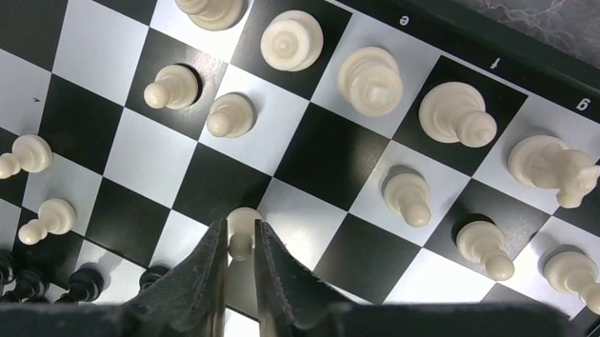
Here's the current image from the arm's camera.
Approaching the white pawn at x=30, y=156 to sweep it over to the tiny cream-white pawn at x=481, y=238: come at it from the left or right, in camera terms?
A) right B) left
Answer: B
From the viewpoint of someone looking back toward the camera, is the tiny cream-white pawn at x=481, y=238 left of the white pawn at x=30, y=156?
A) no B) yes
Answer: B
